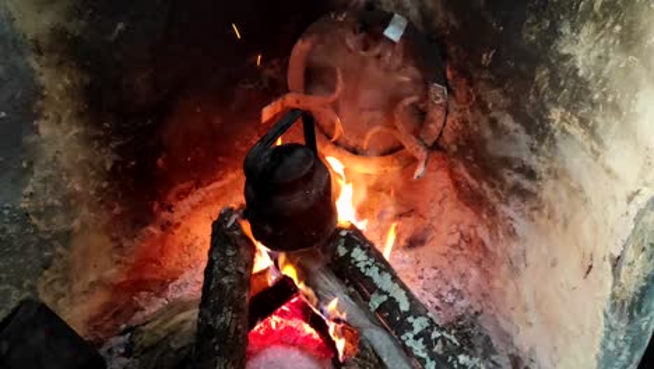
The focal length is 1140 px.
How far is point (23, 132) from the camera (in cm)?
195.4
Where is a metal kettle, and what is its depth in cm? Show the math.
Position in the image: (288, 189)
Edges: (284, 115), (292, 250)
Size in the image = √((292 - 284)² + (250 - 115)²) = 135 px
Real size ≈ 23.0 cm
Depth = focal length · real size / size in the image = 1140 · 23.0 / 135 = 194.2 cm
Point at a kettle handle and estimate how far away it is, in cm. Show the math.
Position in the image: (275, 134)
Edges: (243, 164), (312, 118)
Size in the image = √((312 - 243)² + (164 - 118)²) = 83 px
Real size ≈ 13.9 cm
Depth = focal length · real size / size in the image = 1140 · 13.9 / 83 = 190.9 cm
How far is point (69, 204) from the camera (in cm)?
207.8
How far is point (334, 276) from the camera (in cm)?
208.1
